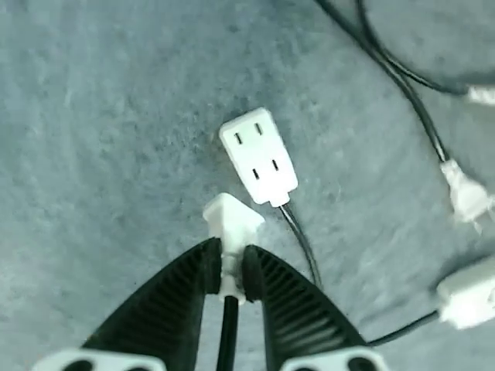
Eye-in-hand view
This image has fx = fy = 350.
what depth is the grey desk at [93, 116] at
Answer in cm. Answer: Around 19.5 centimetres.
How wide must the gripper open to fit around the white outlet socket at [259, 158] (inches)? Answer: Around 1.2 inches.
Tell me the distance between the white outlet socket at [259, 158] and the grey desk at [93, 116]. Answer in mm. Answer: Around 96 millimetres.
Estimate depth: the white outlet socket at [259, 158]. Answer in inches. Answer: Around 7.5 inches.
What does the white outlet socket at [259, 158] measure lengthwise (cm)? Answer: Around 5.8 centimetres.
